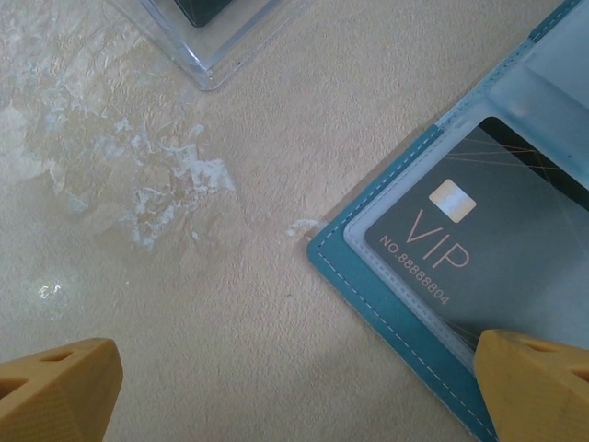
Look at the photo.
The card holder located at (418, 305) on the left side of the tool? No.
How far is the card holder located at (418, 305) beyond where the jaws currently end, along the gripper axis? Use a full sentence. Counting only the direction the gripper points, the card holder located at (418, 305) is ahead of the jaw tips by 0.013m.
